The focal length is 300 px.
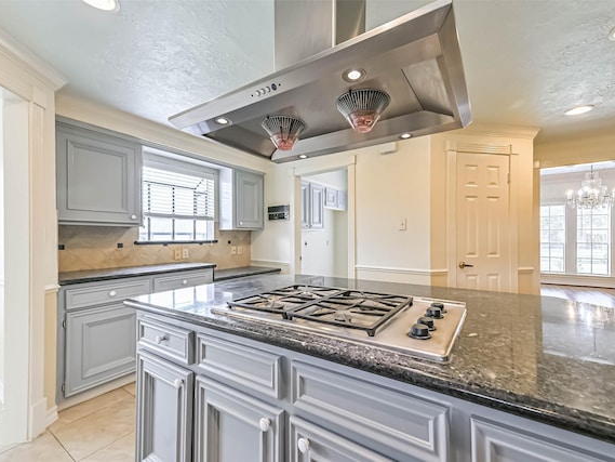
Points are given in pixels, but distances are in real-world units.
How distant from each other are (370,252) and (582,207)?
657cm

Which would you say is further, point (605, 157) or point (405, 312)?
point (605, 157)

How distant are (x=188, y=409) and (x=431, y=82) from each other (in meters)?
1.55

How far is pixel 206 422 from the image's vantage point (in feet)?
3.87

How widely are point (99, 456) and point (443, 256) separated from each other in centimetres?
299

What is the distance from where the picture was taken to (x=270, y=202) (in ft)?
13.5

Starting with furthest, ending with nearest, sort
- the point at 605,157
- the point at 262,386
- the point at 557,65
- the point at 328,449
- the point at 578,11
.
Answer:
the point at 605,157 > the point at 557,65 > the point at 578,11 > the point at 262,386 > the point at 328,449

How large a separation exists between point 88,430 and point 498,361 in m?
2.52

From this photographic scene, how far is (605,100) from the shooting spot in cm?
227

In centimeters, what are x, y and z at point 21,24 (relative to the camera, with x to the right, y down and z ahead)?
(-148, -107, 160)

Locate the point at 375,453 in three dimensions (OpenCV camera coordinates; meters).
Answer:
(0.18, 0.59, 0.77)

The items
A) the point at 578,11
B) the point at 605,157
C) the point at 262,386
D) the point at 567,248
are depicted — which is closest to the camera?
the point at 262,386

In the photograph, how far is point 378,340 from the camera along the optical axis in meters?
0.83

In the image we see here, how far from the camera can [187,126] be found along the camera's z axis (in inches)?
49.9

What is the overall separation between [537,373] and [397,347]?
311 millimetres

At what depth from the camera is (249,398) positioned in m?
1.05

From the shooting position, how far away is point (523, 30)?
1526 millimetres

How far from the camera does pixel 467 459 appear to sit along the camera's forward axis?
651mm

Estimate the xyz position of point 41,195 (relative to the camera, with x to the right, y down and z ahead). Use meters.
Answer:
(-1.72, -0.23, 2.01)

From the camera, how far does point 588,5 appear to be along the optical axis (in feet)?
4.35

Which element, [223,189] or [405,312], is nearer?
[405,312]

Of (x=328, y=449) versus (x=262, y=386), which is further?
(x=262, y=386)

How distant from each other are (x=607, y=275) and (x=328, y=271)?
6.68 m
